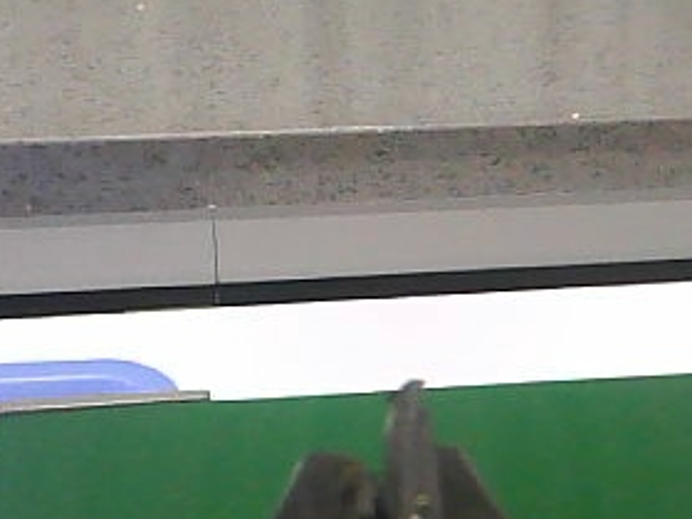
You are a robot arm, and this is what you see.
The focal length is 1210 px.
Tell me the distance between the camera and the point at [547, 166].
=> 587 millimetres
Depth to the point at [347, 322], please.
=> 598 millimetres
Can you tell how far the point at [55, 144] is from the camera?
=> 560 millimetres
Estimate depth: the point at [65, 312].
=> 606 millimetres
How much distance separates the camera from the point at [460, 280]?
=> 617 millimetres
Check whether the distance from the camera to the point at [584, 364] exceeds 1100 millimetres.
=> No
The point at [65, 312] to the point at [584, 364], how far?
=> 255 millimetres
